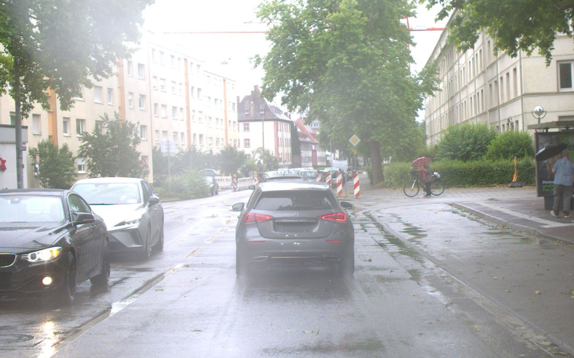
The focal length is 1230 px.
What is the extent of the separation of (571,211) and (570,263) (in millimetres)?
12293

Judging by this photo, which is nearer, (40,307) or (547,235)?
(40,307)

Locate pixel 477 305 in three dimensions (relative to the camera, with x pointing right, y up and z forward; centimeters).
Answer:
(219, -145, 1416)

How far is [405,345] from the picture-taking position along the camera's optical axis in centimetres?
1720

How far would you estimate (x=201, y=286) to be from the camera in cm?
1731

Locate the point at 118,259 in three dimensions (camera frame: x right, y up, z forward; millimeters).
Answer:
(-1963, -937, 14316)

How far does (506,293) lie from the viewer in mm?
15399

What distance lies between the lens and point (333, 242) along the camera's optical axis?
17342 millimetres

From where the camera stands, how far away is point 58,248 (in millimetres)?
14493

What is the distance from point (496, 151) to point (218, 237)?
48.8 m

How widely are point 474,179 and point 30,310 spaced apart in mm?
49392

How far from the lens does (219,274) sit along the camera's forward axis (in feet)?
57.3

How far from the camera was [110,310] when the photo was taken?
14.0 metres

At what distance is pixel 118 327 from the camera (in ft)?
39.9

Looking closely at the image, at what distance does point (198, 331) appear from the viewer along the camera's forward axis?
1207 cm

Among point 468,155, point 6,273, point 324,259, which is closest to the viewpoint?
point 6,273

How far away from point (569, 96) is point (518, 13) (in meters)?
29.6

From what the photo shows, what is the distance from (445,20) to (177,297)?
1816cm

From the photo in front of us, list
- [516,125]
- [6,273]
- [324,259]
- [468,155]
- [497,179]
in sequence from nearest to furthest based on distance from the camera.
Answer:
[6,273] → [324,259] → [497,179] → [468,155] → [516,125]

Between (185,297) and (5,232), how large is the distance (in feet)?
7.79

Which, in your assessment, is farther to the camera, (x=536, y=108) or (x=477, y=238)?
(x=536, y=108)

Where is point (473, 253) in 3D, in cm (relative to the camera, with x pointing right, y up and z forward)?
(340, -135, 2238)

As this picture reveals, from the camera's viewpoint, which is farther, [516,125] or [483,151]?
[516,125]
